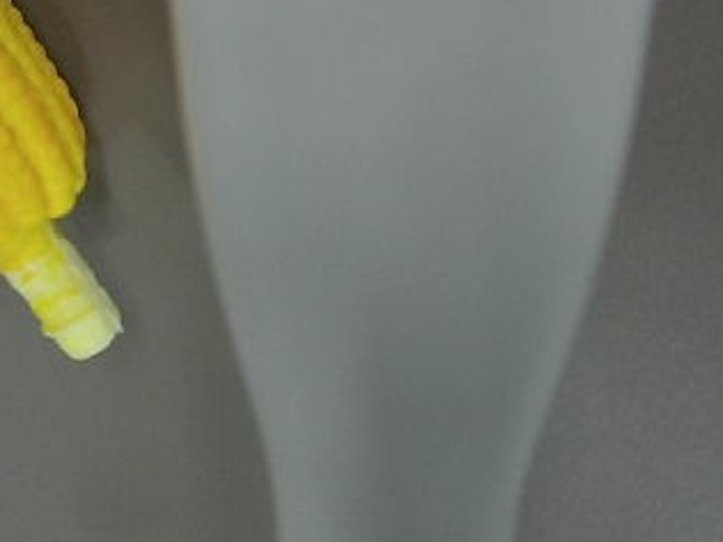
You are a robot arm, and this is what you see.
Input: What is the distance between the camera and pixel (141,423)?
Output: Somewhere near 275 mm.
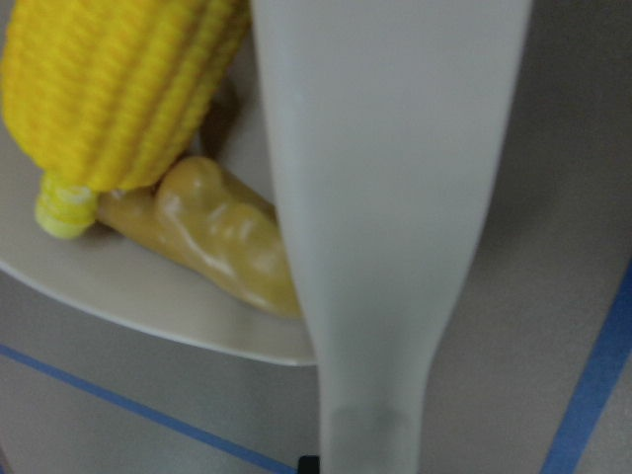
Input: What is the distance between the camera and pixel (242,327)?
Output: Somewhere near 161 mm.
